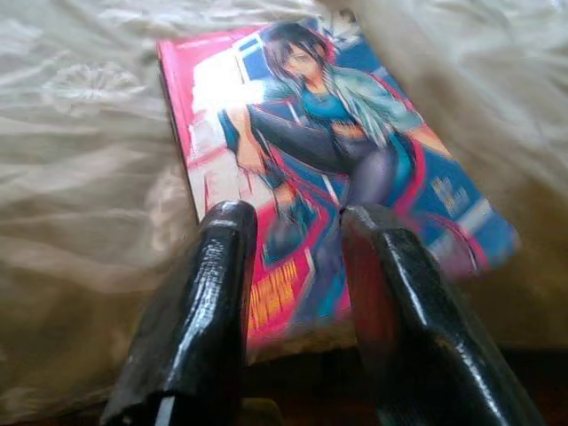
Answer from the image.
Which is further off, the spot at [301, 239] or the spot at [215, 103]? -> the spot at [215, 103]
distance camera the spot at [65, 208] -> about 7.3 inches
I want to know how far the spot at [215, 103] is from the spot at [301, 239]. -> about 4.0 inches
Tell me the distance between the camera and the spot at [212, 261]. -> about 2.5 inches
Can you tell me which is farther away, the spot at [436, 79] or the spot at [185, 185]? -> the spot at [436, 79]
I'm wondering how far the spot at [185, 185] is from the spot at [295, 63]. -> about 4.5 inches
